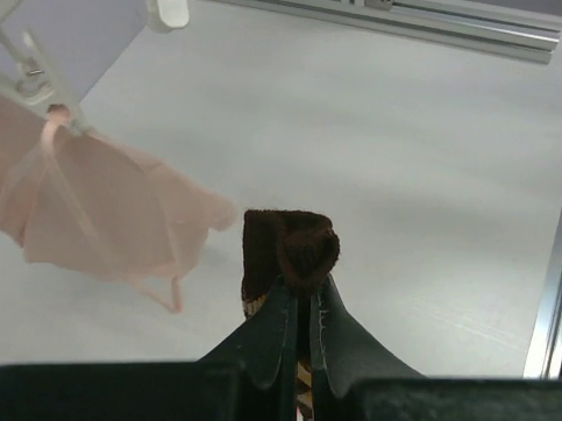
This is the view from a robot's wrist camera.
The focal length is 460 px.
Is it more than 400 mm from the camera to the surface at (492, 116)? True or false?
True.

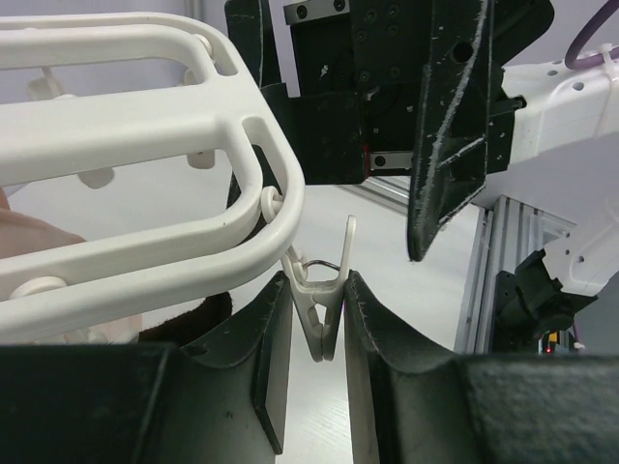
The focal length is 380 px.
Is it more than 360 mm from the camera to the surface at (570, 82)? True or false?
False.

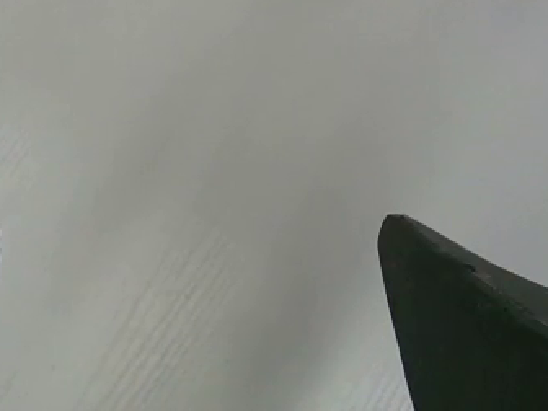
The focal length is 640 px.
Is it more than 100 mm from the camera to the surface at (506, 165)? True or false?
True.

